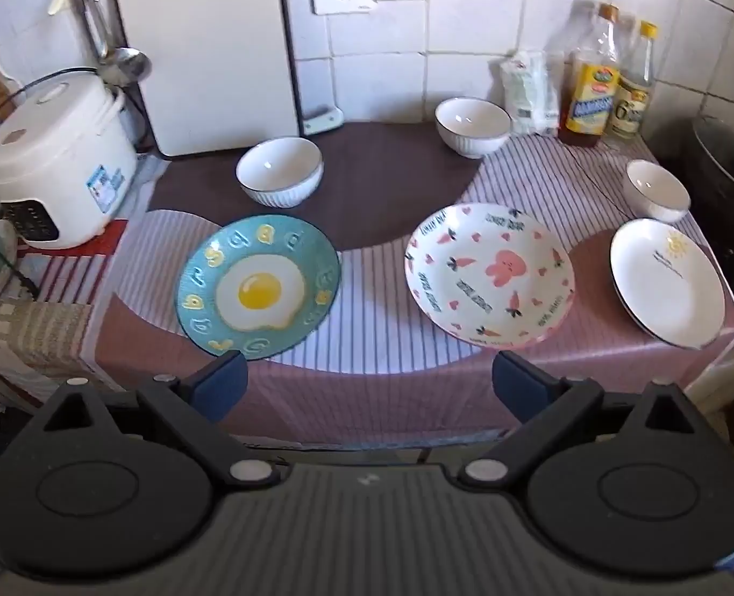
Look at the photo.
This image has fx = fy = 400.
What's the additional depth of the point at column 482, row 160 compared with the white rice cooker near column 52, row 159 in cm? Format: JSON
=> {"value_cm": 18.0}
Compute the depth difference, the seasoning packet near column 527, row 85 minus the white sun plate near column 665, row 282. Answer in cm. Format: JSON
=> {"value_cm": 10.6}
Give me the range from the camera to the teal fried-egg plate near column 258, row 287. Answer in cm. Format: JSON
=> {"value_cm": 46.4}
What's the camera depth reading for the point at column 534, row 119 in cm? Format: JSON
=> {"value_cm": 56.7}
Guess how far the pink-rimmed bunny plate near column 490, row 277 is from the lens. Answer in cm. Format: JSON
=> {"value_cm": 45.3}
How far into the scene is the white cutting board near column 205, row 42, counting from the camera in cm? Format: JSON
=> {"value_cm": 47.0}
What is the depth value of the point at column 211, row 46 in cm? Format: JSON
=> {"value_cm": 47.7}
